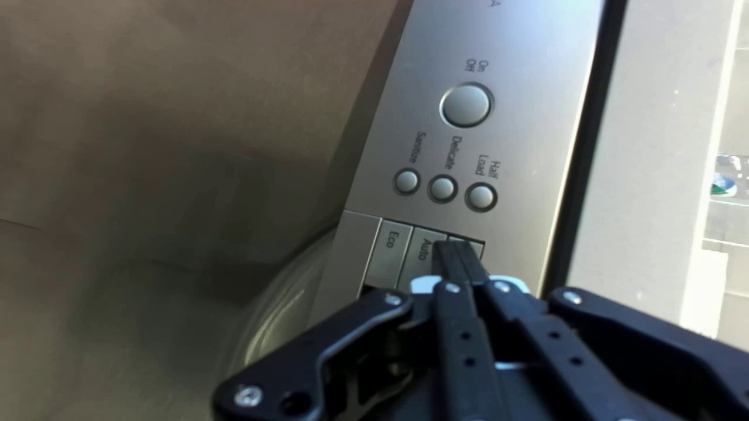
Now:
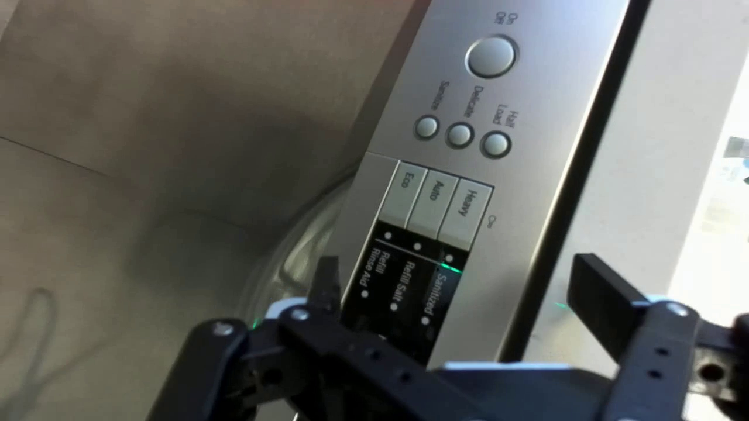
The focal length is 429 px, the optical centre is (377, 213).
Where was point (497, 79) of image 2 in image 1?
[474, 129]
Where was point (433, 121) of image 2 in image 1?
[413, 175]
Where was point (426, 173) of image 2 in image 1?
[411, 231]
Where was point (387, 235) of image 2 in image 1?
hidden
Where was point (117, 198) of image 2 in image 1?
[55, 253]
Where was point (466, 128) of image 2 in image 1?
[448, 181]
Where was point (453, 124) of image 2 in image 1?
[435, 177]
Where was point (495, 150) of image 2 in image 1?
[481, 203]
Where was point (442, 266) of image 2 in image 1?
hidden
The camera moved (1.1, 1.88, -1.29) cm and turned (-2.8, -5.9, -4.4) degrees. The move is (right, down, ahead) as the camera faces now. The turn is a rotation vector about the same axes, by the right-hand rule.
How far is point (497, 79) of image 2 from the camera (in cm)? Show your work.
In image 1: (474, 129)
Lens distortion: small
Without the rotation = (474, 129) rotated by (2.8, 5.9, 4.4) degrees = (530, 114)
Parallax in y = 114 - 79 = 35 px
Pixels from centre = 114 - 213 = -99 px
Depth = (focal length × move down - pixels from centre × move ahead) / parallax = (429 × 1.88 - (-99) × (-1.29)) / 35 = (806.52 - 127.71) / 35 = 678.81 / 35 = 19.4 cm
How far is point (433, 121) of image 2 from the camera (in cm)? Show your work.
In image 1: (413, 175)
Lens distortion: small
Without the rotation = (413, 175) rotated by (2.8, 5.9, 4.4) degrees = (462, 158)
Parallax in y = 158 - 121 = 37 px
Pixels from centre = 158 - 213 = -55 px
Depth = (focal length × move down - pixels from centre × move ahead) / parallax = (429 × 1.88 - (-55) × (-1.29)) / 37 = (806.52 - 70.95) / 37 = 735.57 / 37 = 19.9 cm
